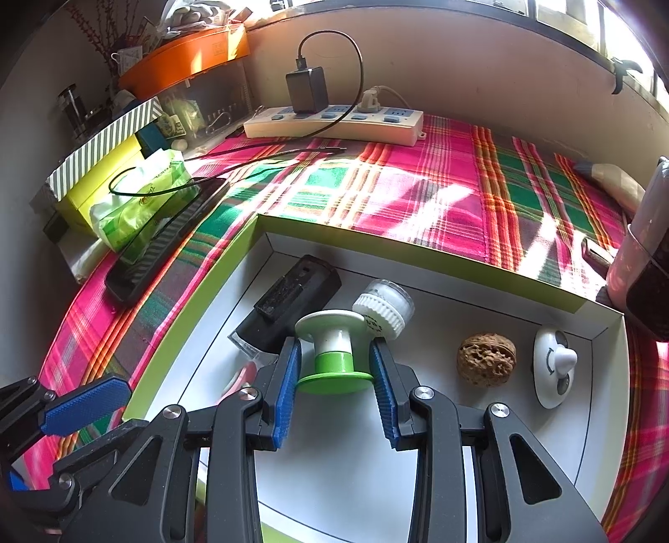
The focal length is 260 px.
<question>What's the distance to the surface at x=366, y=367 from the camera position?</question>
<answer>122mm</answer>
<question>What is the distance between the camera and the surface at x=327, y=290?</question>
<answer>138mm</answer>
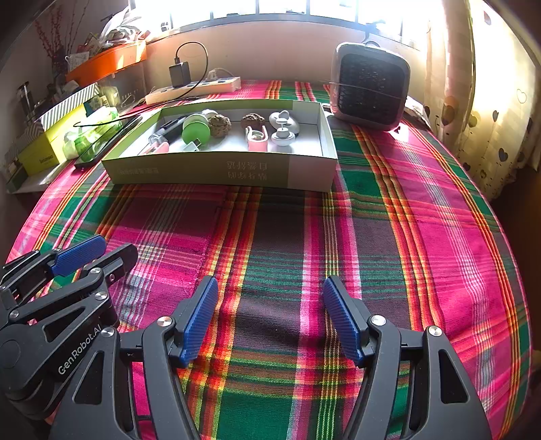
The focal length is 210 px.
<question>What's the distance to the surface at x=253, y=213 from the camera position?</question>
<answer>162mm</answer>
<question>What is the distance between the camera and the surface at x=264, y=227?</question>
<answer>152mm</answer>
